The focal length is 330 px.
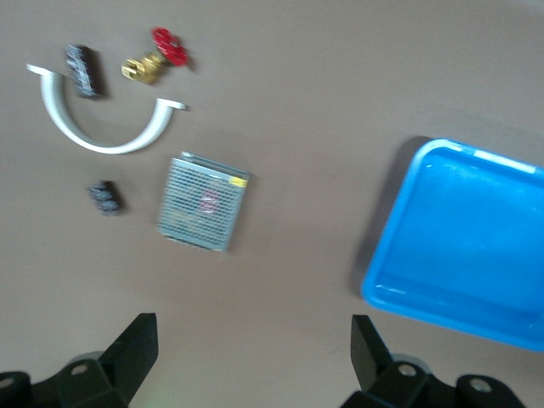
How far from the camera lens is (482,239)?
0.494 meters

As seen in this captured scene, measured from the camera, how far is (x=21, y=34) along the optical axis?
17.09 inches

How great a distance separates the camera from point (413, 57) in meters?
0.432

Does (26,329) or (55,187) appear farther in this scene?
(26,329)

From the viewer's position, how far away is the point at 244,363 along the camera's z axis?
0.564m

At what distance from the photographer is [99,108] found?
458mm

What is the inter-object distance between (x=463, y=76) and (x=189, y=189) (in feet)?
1.310

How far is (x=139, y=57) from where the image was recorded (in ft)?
1.440

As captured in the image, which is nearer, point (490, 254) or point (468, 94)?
point (468, 94)

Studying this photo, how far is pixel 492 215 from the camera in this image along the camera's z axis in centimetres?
48.3

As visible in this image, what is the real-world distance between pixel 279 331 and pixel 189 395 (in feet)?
0.685

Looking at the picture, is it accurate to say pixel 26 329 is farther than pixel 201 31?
Yes

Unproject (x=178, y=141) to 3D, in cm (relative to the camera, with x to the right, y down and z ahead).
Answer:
(-13.6, -9.4, 46.7)

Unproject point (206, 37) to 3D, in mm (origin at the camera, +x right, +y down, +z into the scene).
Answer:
(-90, -223, 431)

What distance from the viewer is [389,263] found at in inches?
19.98

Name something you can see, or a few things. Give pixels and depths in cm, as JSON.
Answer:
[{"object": "small black capacitors", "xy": [106, 196], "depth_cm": 46.7}]

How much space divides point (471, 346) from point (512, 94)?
0.399 m

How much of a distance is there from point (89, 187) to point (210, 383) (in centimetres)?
38.8
